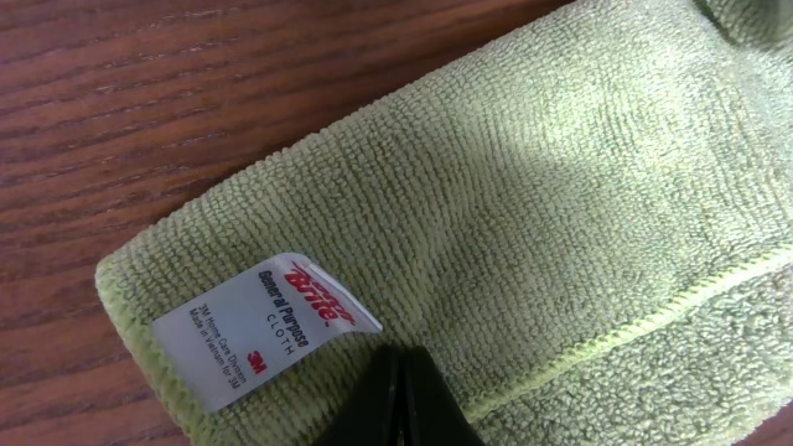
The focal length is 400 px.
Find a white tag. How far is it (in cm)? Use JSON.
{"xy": [268, 325], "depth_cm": 8.7}
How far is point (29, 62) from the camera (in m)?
0.097
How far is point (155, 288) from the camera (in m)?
0.086
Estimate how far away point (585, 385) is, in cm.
9.5
